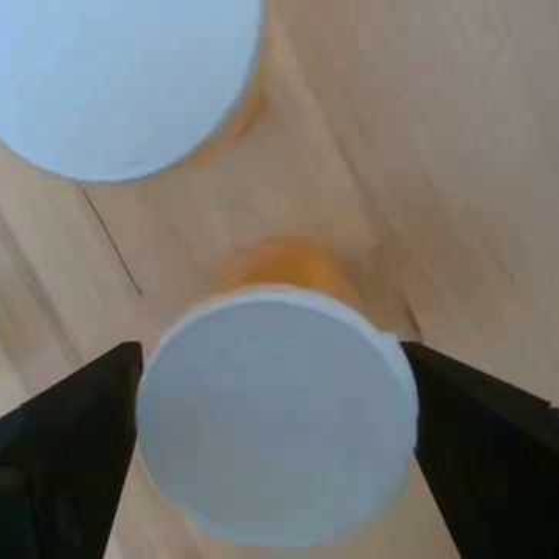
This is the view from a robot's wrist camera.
<question>From the wrist camera view, how far is the wide-capped amber medicine bottle at 277,420 from the fingertips? Reply in plain English.</question>
<answer>Straight-line range from the fingertips to the wide-capped amber medicine bottle at 277,420: 3.1 centimetres.</answer>
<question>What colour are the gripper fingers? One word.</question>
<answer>Black</answer>
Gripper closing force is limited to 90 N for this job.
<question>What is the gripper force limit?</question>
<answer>90 N</answer>
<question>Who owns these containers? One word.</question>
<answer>Unknown</answer>
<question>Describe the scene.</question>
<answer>Two orange containers with pale, round lids stand on a light wooden surface, seen from above. One is between the dark gripper fingers at the bottom, and the other is partly cut off at the upper left.</answer>
